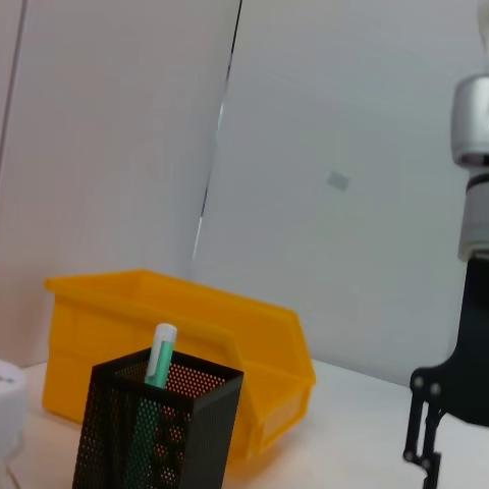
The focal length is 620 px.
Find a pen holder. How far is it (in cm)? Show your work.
Position in the image: (149, 437)
Opposite edges: (84, 413), (230, 438)
Size in the image = √((230 − 84)² + (438 − 413)²) = 148 px
Actual size ≈ 9.3 cm
Distance from the camera = focal length × actual size ÷ size in the image = 620 × 9.3 ÷ 148 = 39.0 cm
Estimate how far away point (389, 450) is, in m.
0.62
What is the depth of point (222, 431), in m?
0.40
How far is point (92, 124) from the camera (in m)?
0.67
